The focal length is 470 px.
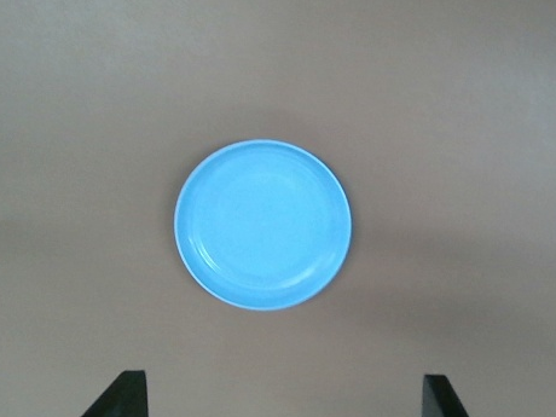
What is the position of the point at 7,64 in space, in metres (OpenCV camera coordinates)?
(-0.289, -0.154, 0.527)

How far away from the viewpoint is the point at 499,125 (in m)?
0.524

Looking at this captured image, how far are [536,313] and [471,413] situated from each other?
15.9 cm

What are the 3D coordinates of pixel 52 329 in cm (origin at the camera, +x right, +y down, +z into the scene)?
(-27.2, 14.7, 58.8)

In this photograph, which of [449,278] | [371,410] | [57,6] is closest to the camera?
[57,6]

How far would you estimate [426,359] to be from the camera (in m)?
0.583

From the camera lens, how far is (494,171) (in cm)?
53.4

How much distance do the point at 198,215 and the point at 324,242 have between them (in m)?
0.147

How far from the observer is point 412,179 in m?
0.539

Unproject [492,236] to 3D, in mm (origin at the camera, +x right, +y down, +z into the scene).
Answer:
(262, 34, 550)

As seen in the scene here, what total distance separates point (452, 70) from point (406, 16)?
79 mm

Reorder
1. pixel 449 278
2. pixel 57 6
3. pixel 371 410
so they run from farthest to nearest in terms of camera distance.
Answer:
pixel 371 410 → pixel 449 278 → pixel 57 6

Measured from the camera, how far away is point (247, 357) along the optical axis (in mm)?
589

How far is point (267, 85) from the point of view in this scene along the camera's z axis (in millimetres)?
523

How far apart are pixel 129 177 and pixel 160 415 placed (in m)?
0.306

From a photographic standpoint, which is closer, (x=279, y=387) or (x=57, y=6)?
(x=57, y=6)

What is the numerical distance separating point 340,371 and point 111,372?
0.936 ft

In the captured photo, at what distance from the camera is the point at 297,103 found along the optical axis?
1.725ft

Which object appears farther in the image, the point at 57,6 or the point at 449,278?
the point at 449,278

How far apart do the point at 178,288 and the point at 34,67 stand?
0.952ft

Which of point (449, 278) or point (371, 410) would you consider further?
point (371, 410)

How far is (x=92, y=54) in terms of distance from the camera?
52.2cm

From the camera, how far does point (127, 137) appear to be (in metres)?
0.539
